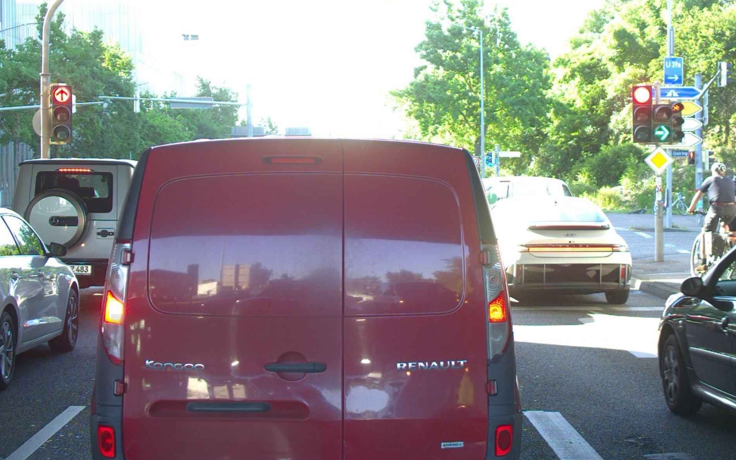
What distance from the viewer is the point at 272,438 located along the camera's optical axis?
16.7 feet

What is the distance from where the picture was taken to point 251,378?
5.06m

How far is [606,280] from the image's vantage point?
679 inches

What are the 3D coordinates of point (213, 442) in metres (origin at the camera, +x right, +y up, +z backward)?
(-0.59, -0.81, -5.10)

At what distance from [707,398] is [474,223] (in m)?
4.23

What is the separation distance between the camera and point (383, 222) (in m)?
5.13

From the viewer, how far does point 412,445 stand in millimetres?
5107

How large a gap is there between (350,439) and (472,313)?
672mm

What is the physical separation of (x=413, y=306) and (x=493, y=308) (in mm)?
308

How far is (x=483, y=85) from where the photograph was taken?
247 feet

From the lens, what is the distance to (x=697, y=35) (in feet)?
230

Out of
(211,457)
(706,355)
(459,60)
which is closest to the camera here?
(211,457)

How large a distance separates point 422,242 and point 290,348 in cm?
65

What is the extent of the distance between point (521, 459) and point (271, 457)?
0.95m

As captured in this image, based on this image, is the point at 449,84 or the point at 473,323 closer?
the point at 473,323

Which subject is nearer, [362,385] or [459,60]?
[362,385]

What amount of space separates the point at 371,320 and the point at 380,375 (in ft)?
0.68

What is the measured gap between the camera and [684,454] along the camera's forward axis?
26.7ft

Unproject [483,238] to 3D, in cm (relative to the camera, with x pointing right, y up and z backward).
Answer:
(45, -3, -518)

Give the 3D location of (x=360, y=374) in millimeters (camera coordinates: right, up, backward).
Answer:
(-30, -547, -5067)

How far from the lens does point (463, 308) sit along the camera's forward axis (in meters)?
5.14

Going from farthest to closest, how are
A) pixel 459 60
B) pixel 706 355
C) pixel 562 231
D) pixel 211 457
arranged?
pixel 459 60 → pixel 562 231 → pixel 706 355 → pixel 211 457
